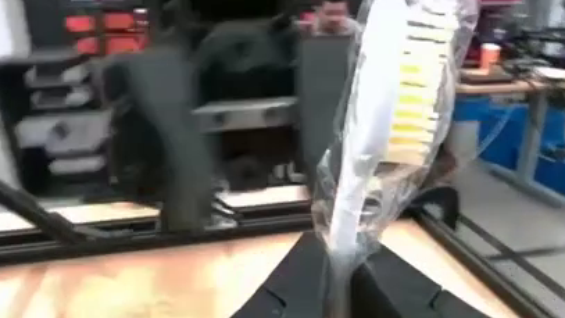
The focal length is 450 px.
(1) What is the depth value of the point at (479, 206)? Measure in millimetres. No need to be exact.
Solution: 2804 mm
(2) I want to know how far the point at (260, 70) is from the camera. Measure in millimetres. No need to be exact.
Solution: 184 mm
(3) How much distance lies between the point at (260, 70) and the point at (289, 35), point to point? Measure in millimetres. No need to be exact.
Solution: 21 mm
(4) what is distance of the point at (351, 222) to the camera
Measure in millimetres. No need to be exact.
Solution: 95 mm
